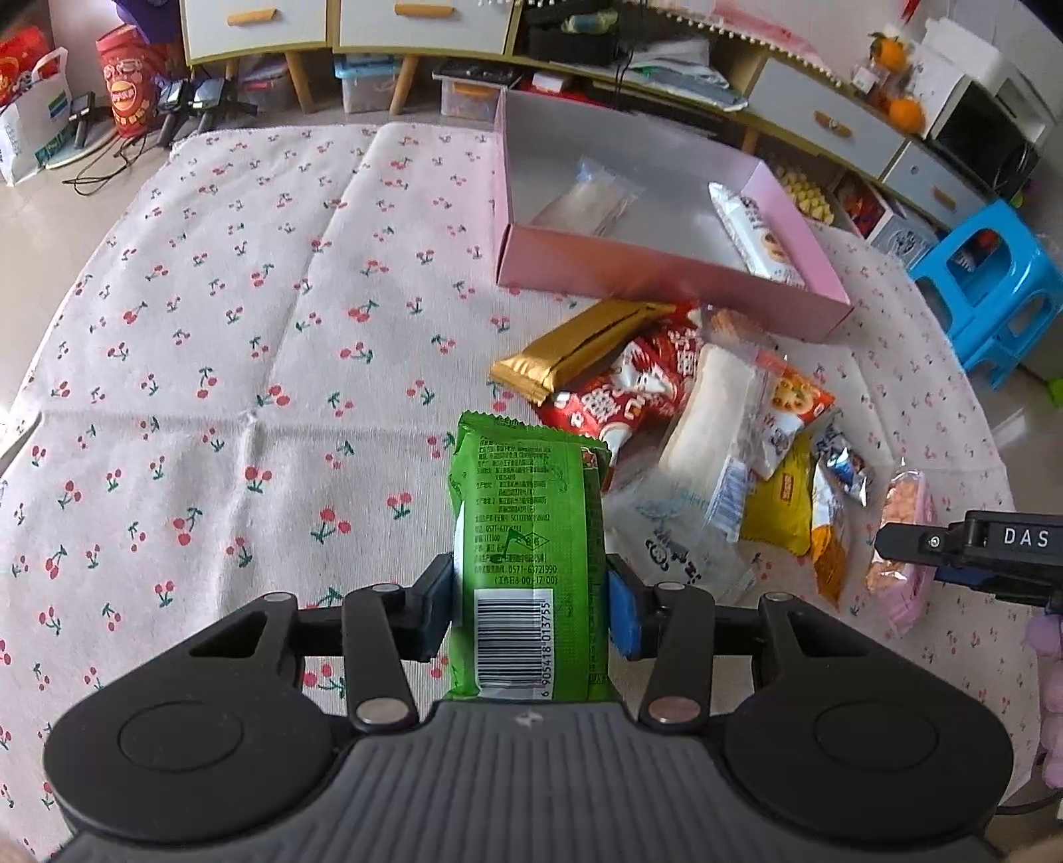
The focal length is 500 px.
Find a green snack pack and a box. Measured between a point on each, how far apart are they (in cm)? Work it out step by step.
Green snack pack: pixel (531, 564), depth ≈ 12.2 cm
Box: pixel (665, 276), depth ≈ 26.7 cm
Offset in the image plane ≈ 15.2 cm
Depth offset = 26.7 − 12.2 = 14.5 cm
Distance = √(offset in the image plane² + depth offset²) = √(15.2² + 14.5²) = 21.0 cm
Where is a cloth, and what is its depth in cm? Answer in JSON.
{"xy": [232, 331], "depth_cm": 22.9}
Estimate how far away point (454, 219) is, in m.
0.296
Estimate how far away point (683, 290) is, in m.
0.277
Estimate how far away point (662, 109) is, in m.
0.898
